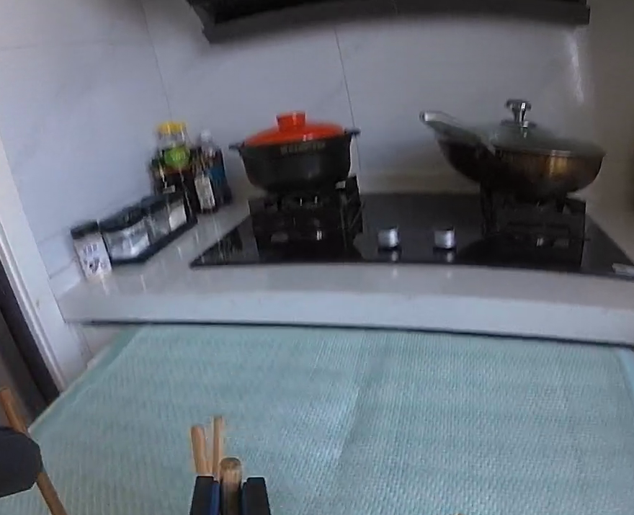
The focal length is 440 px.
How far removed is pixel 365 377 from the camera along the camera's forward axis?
0.49 meters

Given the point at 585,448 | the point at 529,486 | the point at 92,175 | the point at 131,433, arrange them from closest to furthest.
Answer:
the point at 529,486
the point at 585,448
the point at 131,433
the point at 92,175

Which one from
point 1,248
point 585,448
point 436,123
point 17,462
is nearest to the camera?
point 17,462

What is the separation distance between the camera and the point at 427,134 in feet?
3.35

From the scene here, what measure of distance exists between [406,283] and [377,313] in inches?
2.33

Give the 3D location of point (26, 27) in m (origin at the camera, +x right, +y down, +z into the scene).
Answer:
(-0.511, -0.499, 0.649)

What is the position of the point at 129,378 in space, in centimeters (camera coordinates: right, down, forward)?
(-25.2, 15.8, 54.2)

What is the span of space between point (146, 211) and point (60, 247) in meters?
0.19

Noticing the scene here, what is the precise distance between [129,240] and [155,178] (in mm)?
292

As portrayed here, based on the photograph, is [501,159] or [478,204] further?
[478,204]

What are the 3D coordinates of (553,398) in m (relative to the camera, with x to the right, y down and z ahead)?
(0.268, 0.133, 0.423)

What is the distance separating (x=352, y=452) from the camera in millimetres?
390

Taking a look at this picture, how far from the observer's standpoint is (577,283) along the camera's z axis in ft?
1.79

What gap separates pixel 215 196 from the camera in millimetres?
1092

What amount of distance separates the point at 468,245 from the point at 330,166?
282 mm

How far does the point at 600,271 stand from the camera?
0.57 metres

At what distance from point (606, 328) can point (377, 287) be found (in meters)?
0.32

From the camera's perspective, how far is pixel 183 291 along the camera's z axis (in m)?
0.65

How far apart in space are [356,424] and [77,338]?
599 mm

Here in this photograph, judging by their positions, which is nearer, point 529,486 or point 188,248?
point 529,486

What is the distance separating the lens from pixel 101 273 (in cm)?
75.2

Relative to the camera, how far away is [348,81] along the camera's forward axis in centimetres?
101.5

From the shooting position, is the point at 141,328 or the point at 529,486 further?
the point at 141,328
